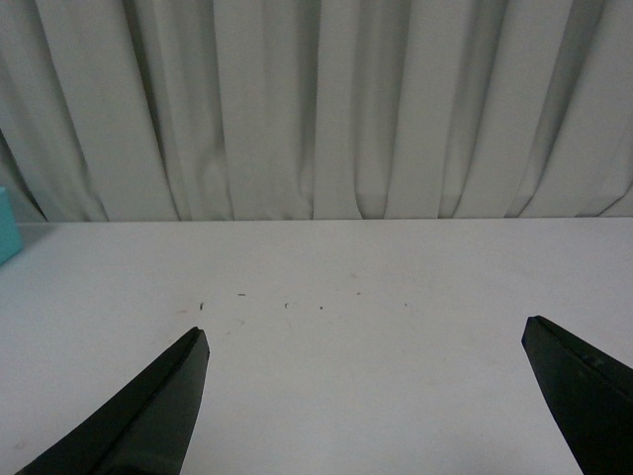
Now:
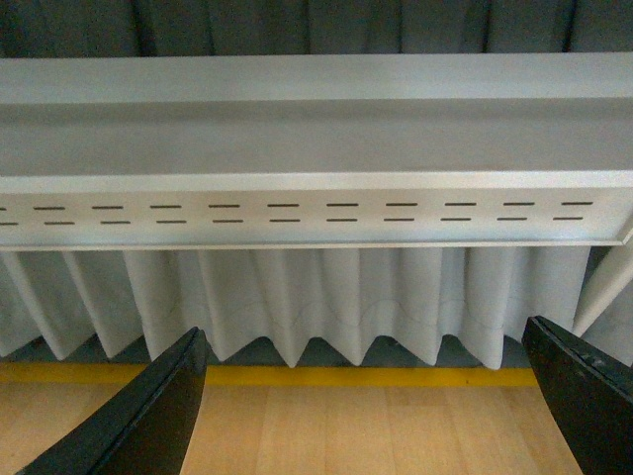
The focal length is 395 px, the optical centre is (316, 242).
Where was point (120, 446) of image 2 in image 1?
on the gripper
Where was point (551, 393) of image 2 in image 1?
on the gripper
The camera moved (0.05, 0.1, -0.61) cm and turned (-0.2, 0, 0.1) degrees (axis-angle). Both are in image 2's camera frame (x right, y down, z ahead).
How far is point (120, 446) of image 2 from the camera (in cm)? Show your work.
In image 1: it moves with the camera, so can't triangulate
Estimated depth ≈ 6.3 cm
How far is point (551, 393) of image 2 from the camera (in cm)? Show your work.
In image 1: it moves with the camera, so can't triangulate
Estimated depth ≈ 8.9 cm
